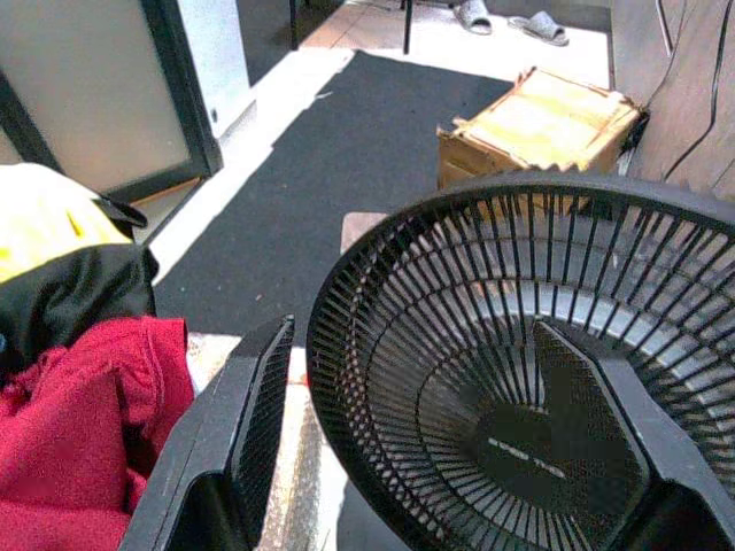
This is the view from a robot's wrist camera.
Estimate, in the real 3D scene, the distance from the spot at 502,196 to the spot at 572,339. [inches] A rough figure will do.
5 in

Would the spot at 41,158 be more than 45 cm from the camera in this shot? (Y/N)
Y

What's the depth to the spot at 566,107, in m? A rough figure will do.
0.96 m

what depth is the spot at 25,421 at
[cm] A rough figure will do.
19 cm

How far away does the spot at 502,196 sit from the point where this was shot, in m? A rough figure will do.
0.21 m

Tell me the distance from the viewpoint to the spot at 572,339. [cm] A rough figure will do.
10 cm

